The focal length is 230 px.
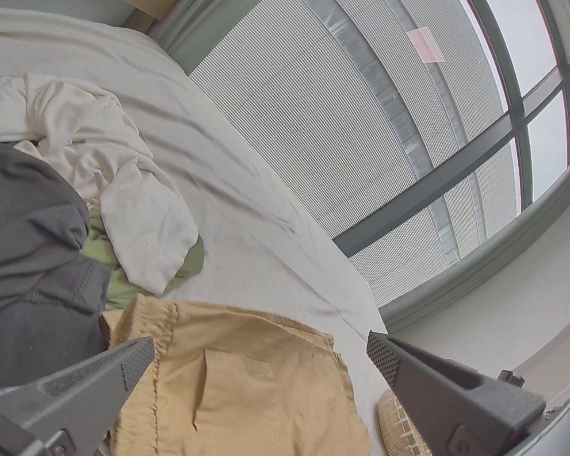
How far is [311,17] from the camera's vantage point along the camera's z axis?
0.828 meters

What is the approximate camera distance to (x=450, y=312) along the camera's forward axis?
1.669 meters

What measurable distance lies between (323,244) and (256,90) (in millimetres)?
795

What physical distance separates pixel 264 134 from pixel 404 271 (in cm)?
150.4

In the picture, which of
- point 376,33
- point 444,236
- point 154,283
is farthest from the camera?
point 444,236

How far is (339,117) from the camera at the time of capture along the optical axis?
1.106m

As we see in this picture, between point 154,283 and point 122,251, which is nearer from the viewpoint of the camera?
point 122,251

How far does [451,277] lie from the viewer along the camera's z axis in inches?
60.18

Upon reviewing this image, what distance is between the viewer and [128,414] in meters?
0.096

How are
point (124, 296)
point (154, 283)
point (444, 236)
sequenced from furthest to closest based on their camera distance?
point (444, 236) > point (154, 283) > point (124, 296)

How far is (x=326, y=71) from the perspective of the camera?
3.197 ft

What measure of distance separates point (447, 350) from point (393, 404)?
1.590m

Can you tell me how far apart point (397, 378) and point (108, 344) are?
0.171 metres

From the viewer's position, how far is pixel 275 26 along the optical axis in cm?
83.7

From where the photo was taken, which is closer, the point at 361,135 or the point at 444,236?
the point at 361,135

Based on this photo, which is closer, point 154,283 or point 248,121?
point 154,283

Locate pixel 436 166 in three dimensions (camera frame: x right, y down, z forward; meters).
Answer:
(0.990, -0.390, 1.327)

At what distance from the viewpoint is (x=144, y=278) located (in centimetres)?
19.1

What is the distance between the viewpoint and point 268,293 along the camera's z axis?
39.8 cm

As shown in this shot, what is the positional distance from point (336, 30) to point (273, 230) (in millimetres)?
1023

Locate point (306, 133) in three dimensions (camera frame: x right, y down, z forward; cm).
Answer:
(11.9, -48.7, 113.3)

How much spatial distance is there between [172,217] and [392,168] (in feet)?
4.454

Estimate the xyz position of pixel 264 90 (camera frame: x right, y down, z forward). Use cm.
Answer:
(-8.4, -66.3, 99.5)
